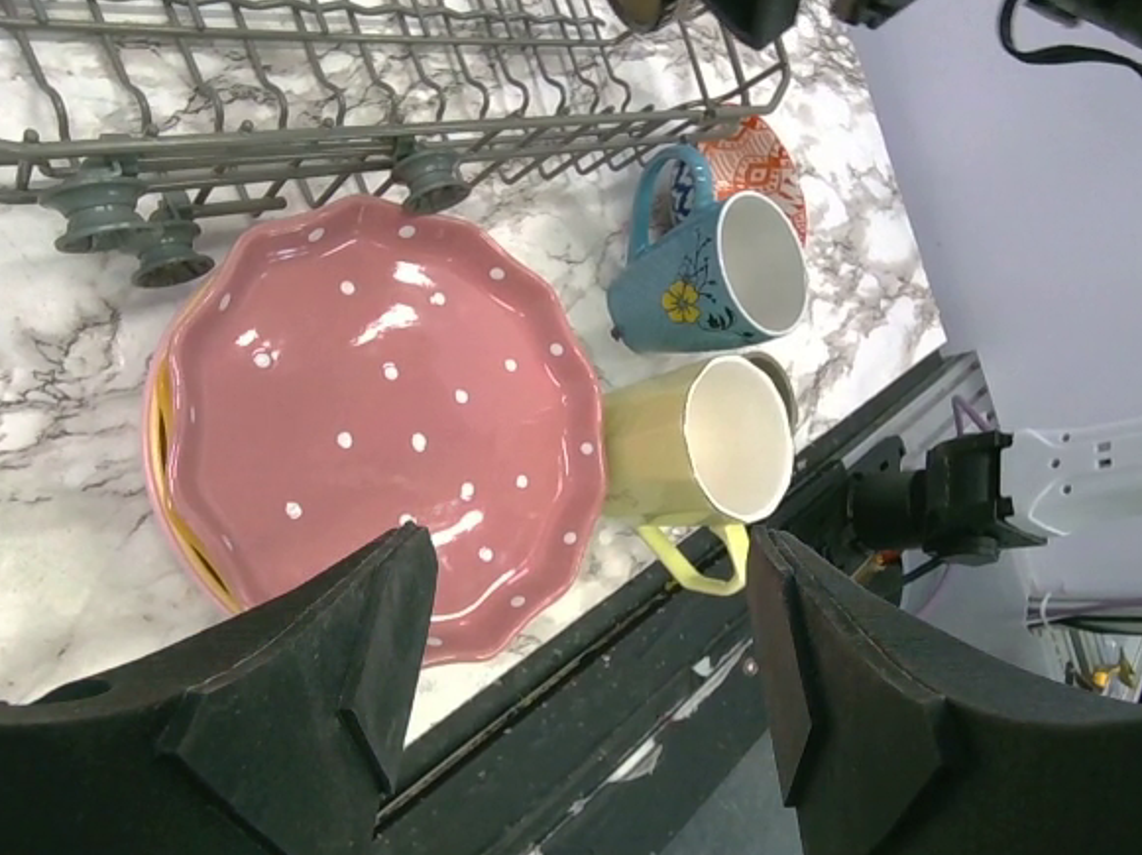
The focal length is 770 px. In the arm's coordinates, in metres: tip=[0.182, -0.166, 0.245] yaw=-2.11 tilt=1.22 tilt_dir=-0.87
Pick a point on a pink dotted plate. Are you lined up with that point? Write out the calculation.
Pink dotted plate: pixel (374, 372)
Where the gripper would land, going straight down: (236, 588)
Offset right in the picture ≈ 0.031 m
Offset up in the picture ≈ 0.088 m
Picture right, in the arm's axes = (cos(yaw), sin(yaw)) = (cos(-2.11), sin(-2.11)) = (-0.513, -0.858)
Picture up, in the arm's axes = (-sin(yaw), cos(yaw)) = (0.858, -0.513)
Move = offset right · picture right + offset up · picture up = 0.031 · (-0.513, -0.858) + 0.088 · (0.858, -0.513) = (0.060, -0.072) m
New position = tip + move = (0.182, -0.166) + (0.060, -0.072) = (0.242, -0.238) m
Length of the move = √(0.060² + (-0.072)²) = 0.094 m
Lined up (within 0.02 m)? 0.094 ≥ 0.02, so no
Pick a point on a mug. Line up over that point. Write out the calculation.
Mug: pixel (698, 435)
Where the gripper would land, going straight down: (236, 588)
Offset right in the picture ≈ 0.183 m
Offset up in the picture ≈ 0.078 m
Picture right, in the arm's axes = (cos(yaw), sin(yaw)) = (cos(-2.11), sin(-2.11)) = (-0.513, -0.858)
Picture up, in the arm's axes = (-sin(yaw), cos(yaw)) = (0.858, -0.513)
Move = offset right · picture right + offset up · picture up = 0.183 · (-0.513, -0.858) + 0.078 · (0.858, -0.513) = (-0.027, -0.197) m
New position = tip + move = (0.182, -0.166) + (-0.027, -0.197) = (0.155, -0.363) m
Length of the move = √((-0.027)² + (-0.197)²) = 0.199 m
Lined up to begin with (within 0.02 m)? 0.199 ≥ 0.02, so no
